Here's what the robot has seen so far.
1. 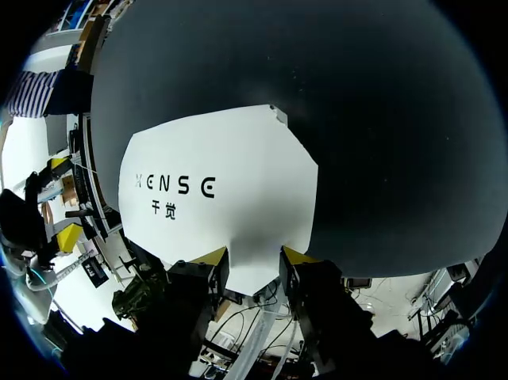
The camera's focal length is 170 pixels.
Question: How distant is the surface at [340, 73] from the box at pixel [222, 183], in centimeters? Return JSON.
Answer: {"answer_cm": 14.0}

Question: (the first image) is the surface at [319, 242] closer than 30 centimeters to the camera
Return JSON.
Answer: {"answer": true}

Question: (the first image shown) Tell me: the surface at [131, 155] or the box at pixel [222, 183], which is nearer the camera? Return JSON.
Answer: {"answer": "box at pixel [222, 183]"}

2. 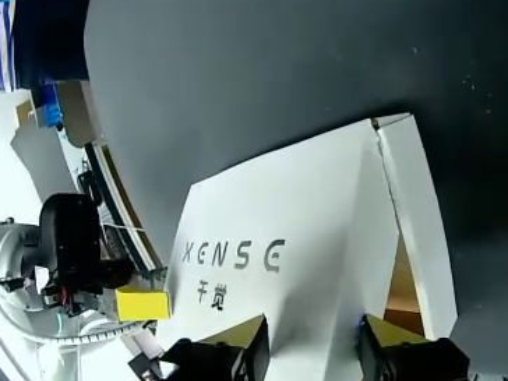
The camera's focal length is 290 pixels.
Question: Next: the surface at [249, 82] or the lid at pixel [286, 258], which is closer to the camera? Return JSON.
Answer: {"answer": "lid at pixel [286, 258]"}

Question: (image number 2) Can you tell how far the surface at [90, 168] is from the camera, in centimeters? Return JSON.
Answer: {"answer_cm": 123.6}

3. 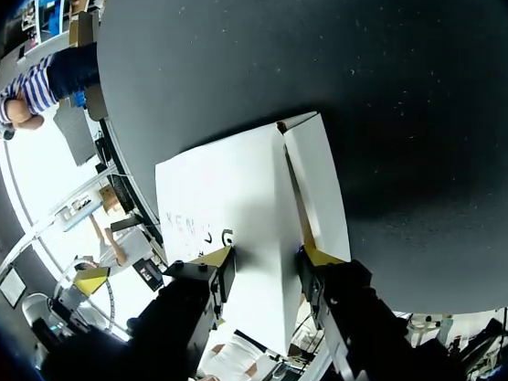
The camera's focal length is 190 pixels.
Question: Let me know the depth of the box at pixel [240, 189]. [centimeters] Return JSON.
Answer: {"answer_cm": 10.4}

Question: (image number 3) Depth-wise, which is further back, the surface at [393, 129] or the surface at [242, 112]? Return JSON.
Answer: {"answer": "surface at [242, 112]"}

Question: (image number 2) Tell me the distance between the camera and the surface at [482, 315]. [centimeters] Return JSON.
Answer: {"answer_cm": 13.3}

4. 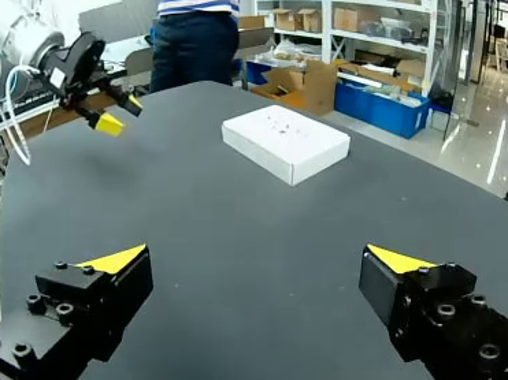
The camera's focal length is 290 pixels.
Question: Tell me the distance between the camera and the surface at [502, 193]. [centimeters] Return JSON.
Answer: {"answer_cm": 139.7}

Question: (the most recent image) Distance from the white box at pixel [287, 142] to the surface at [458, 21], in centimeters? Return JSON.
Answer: {"answer_cm": 216.2}

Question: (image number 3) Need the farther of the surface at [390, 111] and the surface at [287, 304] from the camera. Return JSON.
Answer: {"answer": "surface at [287, 304]"}

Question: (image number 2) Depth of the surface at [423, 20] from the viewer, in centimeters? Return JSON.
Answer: {"answer_cm": 10.9}

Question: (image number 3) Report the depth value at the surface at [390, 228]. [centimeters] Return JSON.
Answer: {"answer_cm": 10.7}

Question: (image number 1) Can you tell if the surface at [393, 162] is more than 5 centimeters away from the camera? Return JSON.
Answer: {"answer": true}

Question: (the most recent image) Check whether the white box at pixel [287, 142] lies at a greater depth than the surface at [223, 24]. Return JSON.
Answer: {"answer": false}

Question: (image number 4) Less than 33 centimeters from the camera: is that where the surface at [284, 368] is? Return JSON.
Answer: {"answer": true}

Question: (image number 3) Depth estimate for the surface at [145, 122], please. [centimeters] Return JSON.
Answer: {"answer_cm": 27.8}

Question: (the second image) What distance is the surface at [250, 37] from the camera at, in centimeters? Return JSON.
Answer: {"answer_cm": 20.0}

